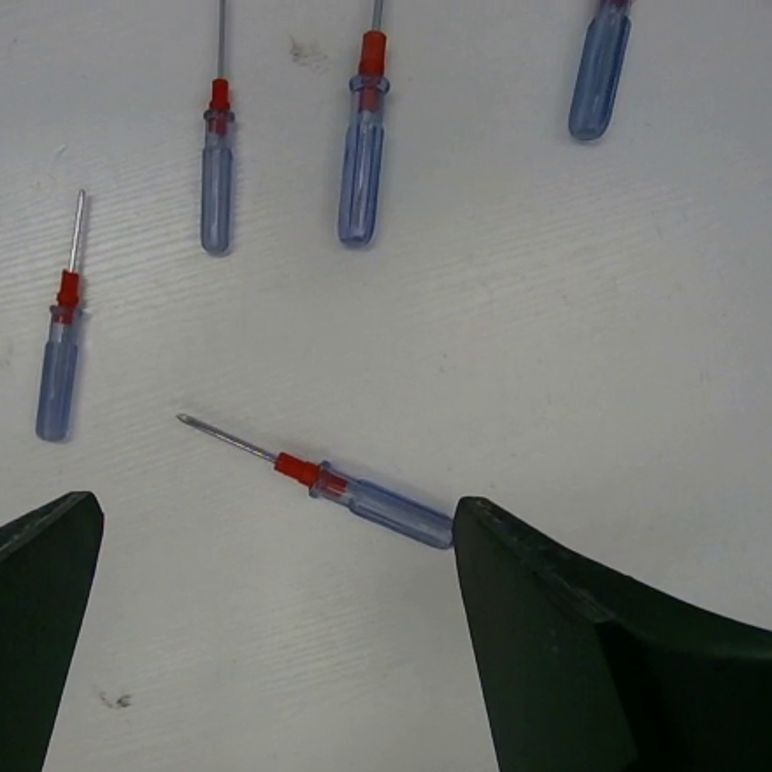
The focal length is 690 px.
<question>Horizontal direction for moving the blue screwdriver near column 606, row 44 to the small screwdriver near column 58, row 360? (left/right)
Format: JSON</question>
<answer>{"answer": "left"}</answer>
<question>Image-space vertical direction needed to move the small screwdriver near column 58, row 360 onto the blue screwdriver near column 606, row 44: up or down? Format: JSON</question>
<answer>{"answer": "up"}</answer>
